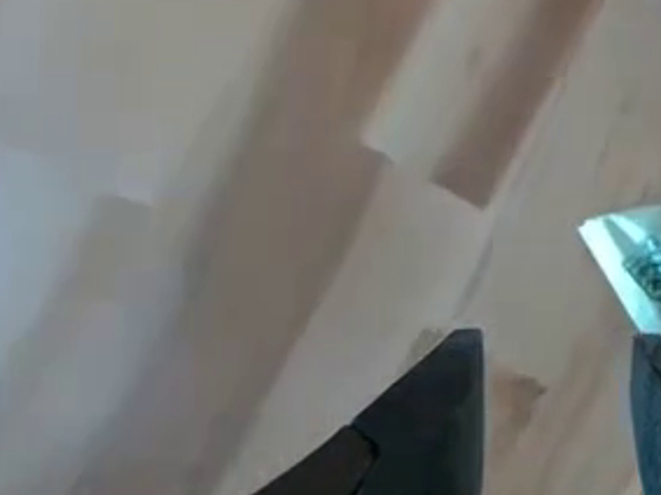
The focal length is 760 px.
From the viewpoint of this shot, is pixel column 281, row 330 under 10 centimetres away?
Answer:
no
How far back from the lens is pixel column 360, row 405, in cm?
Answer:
23.6 centimetres
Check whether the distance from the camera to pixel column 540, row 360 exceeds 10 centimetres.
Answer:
yes
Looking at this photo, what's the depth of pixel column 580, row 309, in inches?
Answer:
9.0 inches
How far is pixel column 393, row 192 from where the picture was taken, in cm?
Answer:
23.3 centimetres
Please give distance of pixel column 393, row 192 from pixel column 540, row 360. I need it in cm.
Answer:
7.0 centimetres
